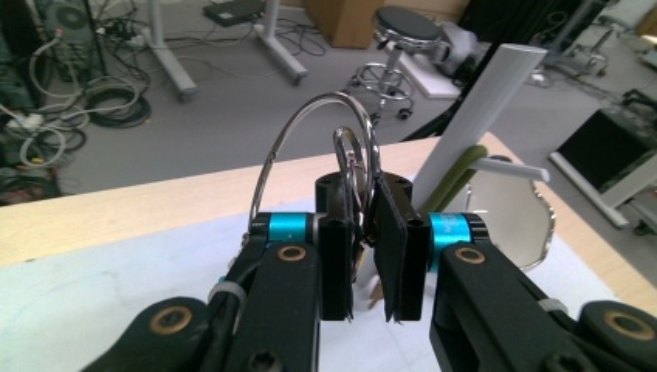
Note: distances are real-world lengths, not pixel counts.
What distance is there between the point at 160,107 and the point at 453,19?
2.613 meters

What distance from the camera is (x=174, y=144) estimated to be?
4.172 feet

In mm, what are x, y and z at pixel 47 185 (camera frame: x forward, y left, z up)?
(1027, 867, 3)

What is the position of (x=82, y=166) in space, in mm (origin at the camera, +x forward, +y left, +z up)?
(1104, 814, 65)

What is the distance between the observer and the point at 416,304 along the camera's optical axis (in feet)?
0.272

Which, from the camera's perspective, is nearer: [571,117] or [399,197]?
[399,197]

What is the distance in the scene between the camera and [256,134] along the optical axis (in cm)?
143.3

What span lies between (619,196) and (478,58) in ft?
3.647

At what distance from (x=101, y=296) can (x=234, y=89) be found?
1.451 m

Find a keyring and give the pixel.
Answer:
(352, 166)

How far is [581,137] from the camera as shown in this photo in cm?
186.4

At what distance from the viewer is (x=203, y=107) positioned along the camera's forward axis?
144.7 centimetres

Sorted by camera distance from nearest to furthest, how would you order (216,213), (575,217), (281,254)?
(281,254) → (216,213) → (575,217)

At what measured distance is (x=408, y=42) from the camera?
1412 mm

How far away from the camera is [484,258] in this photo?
0.070m

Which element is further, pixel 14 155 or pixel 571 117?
pixel 571 117

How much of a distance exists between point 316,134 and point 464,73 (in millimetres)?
1194

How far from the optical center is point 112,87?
4.408 ft
